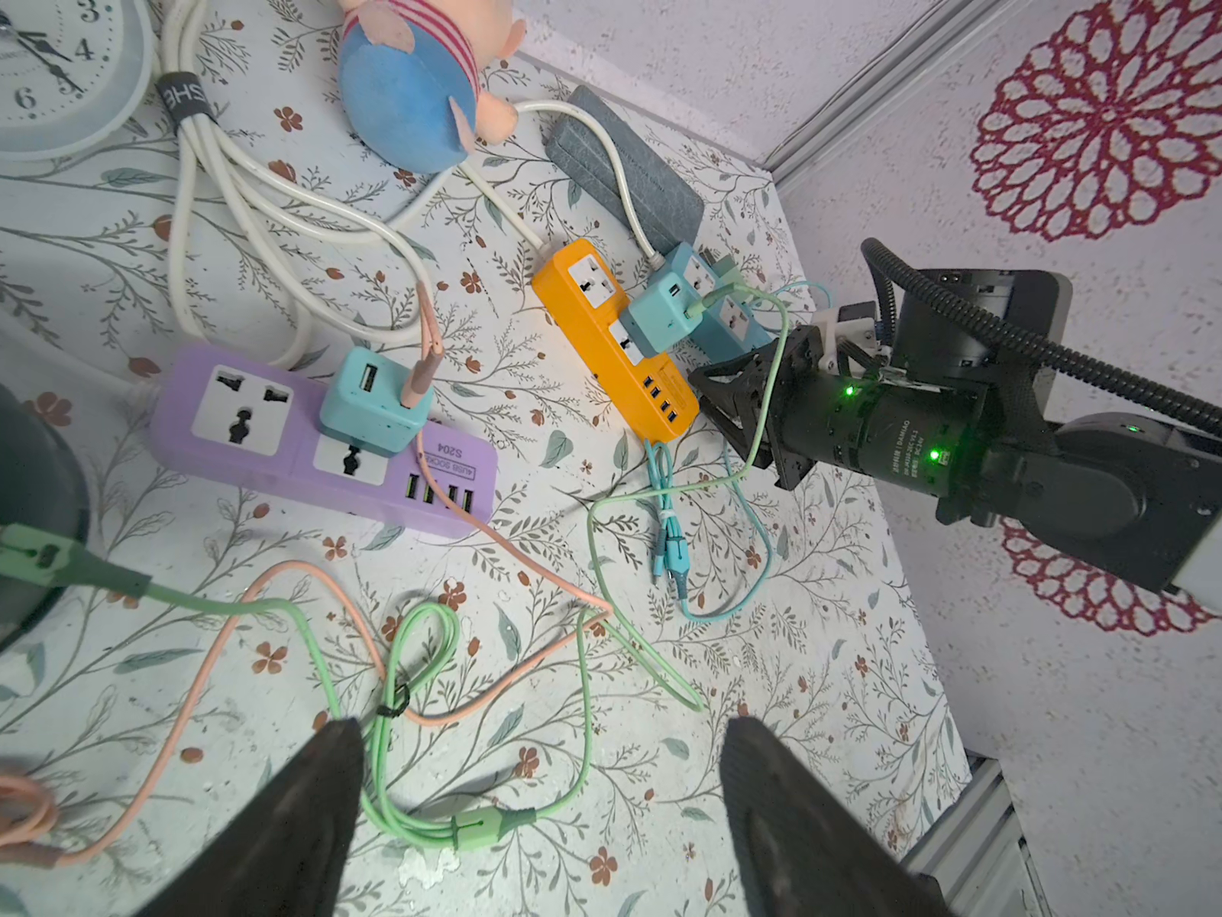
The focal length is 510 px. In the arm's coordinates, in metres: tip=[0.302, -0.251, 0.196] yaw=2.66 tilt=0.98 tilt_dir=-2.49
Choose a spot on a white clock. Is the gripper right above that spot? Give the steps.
White clock: pixel (0, 71)
Spot straight below the gripper: (341, 702)
Gap right in the image ~ -0.166 m
Gap up in the image ~ 0.211 m
Image right, in the arm's axes = (cos(yaw), sin(yaw)) = (cos(2.66), sin(2.66)) = (-0.886, 0.463)
Image up, in the arm's axes = (-sin(yaw), cos(yaw)) = (-0.463, -0.886)
Move = gap right * image right + gap up * image up = -0.166 * (-0.886, 0.463) + 0.211 * (-0.463, -0.886) = (0.049, -0.264) m
Target = tip + move = (0.302, -0.251) + (0.049, -0.264) = (0.351, -0.515) m
Distance to move = sqrt(0.049**2 + (-0.264)**2) = 0.269 m
Lined up (within 0.02 m)? 0.269 >= 0.02, so no
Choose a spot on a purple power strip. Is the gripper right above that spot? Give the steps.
Purple power strip: pixel (302, 468)
Spot straight below the gripper: (341, 702)
Gap right in the image ~ -0.037 m
Gap up in the image ~ 0.092 m
Image right, in the arm's axes = (cos(yaw), sin(yaw)) = (cos(2.66), sin(2.66)) = (-0.886, 0.463)
Image up, in the arm's axes = (-sin(yaw), cos(yaw)) = (-0.463, -0.886)
Move = gap right * image right + gap up * image up = -0.037 * (-0.886, 0.463) + 0.092 * (-0.463, -0.886) = (-0.010, -0.099) m
Target = tip + move = (0.302, -0.251) + (-0.010, -0.099) = (0.292, -0.350) m
Distance to move = sqrt((-0.010)**2 + (-0.099)**2) = 0.100 m
Lined up (within 0.02 m)? 0.100 >= 0.02, so no
